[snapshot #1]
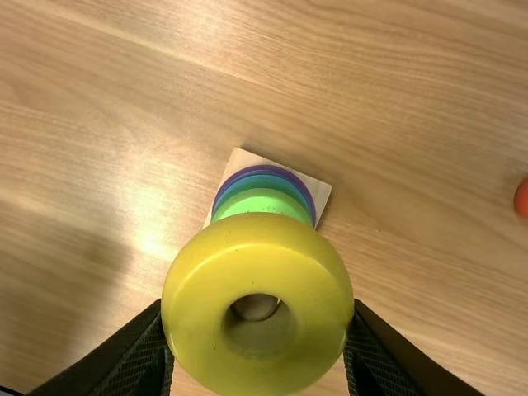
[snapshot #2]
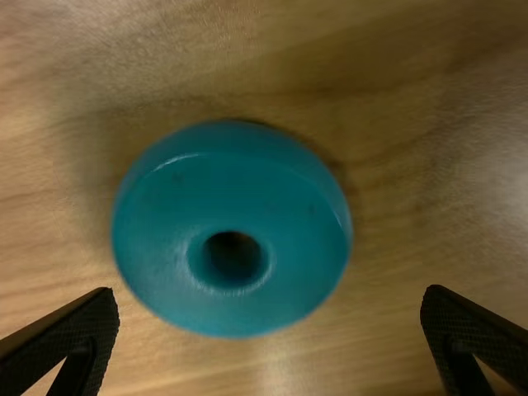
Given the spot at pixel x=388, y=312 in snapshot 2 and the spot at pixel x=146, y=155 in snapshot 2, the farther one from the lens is the spot at pixel x=388, y=312 in snapshot 2.
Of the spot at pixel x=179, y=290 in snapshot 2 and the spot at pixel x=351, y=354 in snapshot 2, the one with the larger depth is the spot at pixel x=351, y=354 in snapshot 2.
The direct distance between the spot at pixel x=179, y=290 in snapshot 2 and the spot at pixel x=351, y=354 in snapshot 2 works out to 8.2 centimetres.
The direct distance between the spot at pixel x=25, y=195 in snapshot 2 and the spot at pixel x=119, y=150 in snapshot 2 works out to 3.1 centimetres.
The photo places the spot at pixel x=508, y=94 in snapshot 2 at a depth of 8.1 centimetres.
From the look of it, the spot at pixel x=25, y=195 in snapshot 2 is 8.8 centimetres from the camera.
